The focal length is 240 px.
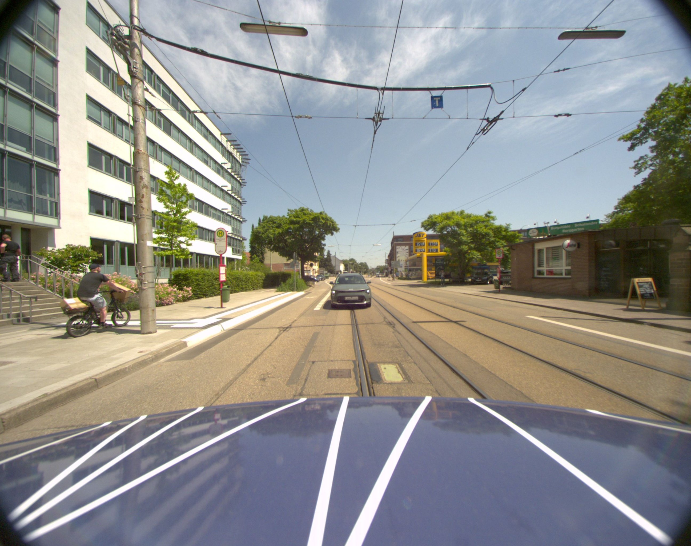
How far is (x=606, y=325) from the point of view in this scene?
8.09m

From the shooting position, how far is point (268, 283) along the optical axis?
88.5ft

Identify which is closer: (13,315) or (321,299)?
(13,315)

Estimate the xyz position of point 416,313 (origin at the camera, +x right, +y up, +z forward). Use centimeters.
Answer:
(300, -162, 1053)

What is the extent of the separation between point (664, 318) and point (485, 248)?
938 inches

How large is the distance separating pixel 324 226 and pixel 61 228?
753 inches

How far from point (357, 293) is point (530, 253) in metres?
13.1

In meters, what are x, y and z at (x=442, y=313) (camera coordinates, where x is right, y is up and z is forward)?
(4.14, -1.61, 10.46)

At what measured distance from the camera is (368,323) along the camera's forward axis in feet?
27.5

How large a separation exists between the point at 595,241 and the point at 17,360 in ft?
68.5

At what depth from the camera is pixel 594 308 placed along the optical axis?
34.8ft

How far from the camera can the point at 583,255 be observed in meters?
12.6

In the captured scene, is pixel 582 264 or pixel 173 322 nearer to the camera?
pixel 173 322

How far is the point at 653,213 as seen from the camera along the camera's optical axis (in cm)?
1635

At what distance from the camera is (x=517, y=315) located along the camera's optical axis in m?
9.71

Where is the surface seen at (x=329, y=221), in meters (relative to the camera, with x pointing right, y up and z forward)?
(-2.05, 6.32, 28.44)

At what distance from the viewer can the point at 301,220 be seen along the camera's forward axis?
81.3ft

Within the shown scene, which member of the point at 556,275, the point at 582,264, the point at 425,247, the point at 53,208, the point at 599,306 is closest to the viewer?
the point at 599,306

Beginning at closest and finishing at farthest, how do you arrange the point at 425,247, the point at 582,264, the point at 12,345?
the point at 12,345
the point at 582,264
the point at 425,247

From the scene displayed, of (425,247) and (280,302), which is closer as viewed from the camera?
(280,302)

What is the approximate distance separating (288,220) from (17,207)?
17.0m

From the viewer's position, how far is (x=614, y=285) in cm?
1150

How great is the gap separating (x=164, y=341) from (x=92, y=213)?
17.1 m
